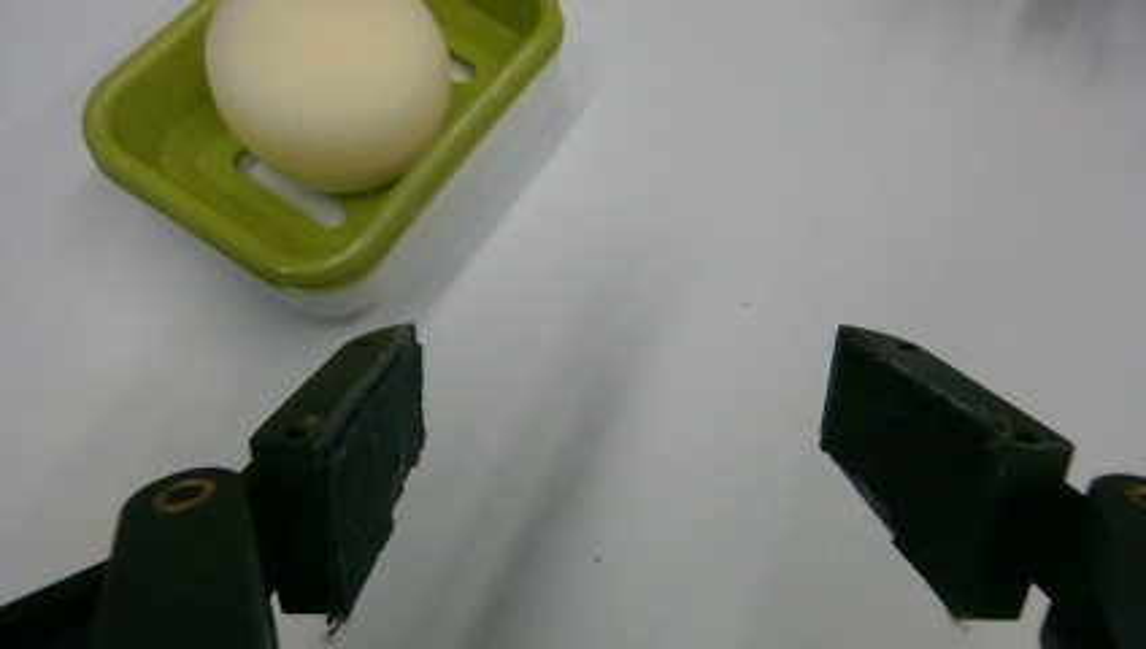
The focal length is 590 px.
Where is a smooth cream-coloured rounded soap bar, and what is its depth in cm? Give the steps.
Location: (328, 68)
Opposite edges: (214, 95), (447, 95)
Size in the image = 447 - 214 = 233 px
Actual size ~ 6.2 cm
Depth = focal length * actual size / size in the image = 590 * 6.2 / 233 = 15.7 cm
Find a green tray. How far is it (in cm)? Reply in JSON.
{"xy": [166, 147], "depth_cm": 17.9}
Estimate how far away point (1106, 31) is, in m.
0.263
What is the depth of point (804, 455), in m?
0.189
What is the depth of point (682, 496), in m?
0.181
